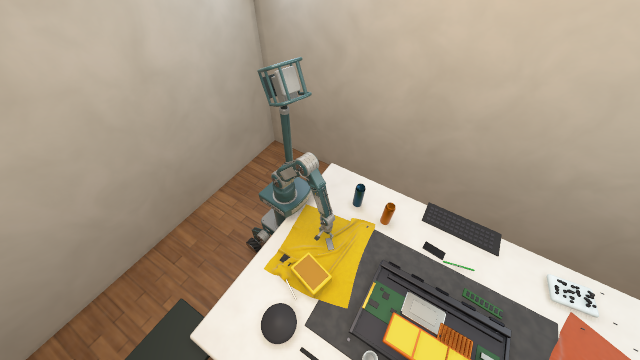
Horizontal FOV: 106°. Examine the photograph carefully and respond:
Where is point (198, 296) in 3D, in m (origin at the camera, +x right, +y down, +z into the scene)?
(-0.996, 0.955, 2.009)

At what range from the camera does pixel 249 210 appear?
255.7 cm

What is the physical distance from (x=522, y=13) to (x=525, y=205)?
143.5 cm

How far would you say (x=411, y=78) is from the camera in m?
1.831

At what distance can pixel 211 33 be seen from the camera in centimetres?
190.1

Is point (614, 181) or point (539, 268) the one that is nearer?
point (539, 268)

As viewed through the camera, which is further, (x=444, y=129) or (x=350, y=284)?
(x=444, y=129)

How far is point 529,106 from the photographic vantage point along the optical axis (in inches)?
61.41

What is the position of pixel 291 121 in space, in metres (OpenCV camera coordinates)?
(-0.333, -0.683, 2.863)

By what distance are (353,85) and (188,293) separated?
2.233 metres

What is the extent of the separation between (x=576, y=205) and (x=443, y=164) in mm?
931

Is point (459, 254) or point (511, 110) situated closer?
point (459, 254)

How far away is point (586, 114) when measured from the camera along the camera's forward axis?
4.722 ft

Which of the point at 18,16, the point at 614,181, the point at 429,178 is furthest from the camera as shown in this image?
the point at 429,178

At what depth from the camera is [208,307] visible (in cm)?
195.8

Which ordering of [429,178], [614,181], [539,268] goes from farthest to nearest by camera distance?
[429,178]
[614,181]
[539,268]

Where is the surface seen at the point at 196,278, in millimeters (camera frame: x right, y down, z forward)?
(-1059, 844, 2101)

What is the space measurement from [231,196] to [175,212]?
1.794 feet

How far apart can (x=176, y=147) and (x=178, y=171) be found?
234mm

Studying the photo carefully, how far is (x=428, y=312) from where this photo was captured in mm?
1258

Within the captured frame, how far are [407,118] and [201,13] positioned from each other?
1758 mm

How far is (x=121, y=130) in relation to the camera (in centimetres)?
164.0

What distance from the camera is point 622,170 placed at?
1.522 m
